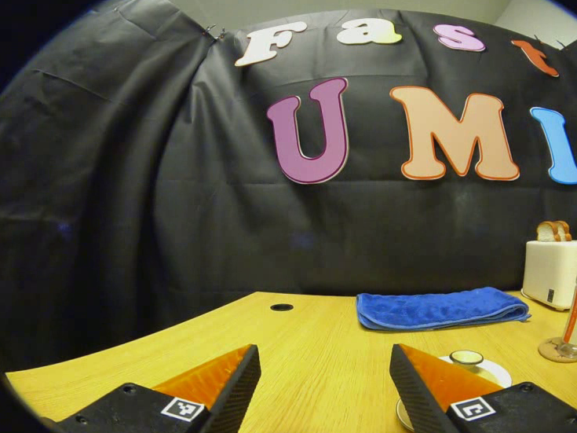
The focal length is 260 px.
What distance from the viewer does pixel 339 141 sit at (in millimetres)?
585

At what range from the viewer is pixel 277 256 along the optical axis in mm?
713

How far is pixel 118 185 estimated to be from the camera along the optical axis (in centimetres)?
59.0

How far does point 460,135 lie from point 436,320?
1.698 ft

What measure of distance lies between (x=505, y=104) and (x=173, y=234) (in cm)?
106.3

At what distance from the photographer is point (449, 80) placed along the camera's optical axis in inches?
20.86

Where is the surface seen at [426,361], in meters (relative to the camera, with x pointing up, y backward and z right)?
(-0.088, -0.099, 0.072)

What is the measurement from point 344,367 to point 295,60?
984 millimetres

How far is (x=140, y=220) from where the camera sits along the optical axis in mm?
630

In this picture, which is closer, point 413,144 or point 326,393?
point 326,393

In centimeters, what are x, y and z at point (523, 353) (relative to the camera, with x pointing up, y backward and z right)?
(-20.2, -17.2, 30.9)

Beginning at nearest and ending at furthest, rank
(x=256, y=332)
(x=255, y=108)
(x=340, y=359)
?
1. (x=340, y=359)
2. (x=256, y=332)
3. (x=255, y=108)

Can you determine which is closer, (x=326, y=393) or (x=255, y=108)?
(x=326, y=393)

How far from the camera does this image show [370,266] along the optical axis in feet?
2.047

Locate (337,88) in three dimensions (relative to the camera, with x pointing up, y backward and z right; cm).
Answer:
(36.7, -54.6, 10.7)

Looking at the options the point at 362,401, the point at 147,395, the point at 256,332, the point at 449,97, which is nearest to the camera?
the point at 147,395

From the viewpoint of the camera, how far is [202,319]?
451mm

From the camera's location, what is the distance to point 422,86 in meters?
0.555

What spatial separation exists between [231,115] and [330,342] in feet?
2.613

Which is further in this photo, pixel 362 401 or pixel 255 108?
pixel 255 108

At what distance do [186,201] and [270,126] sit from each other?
0.361 metres

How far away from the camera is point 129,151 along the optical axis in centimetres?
60.8

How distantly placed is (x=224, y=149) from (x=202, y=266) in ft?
1.349
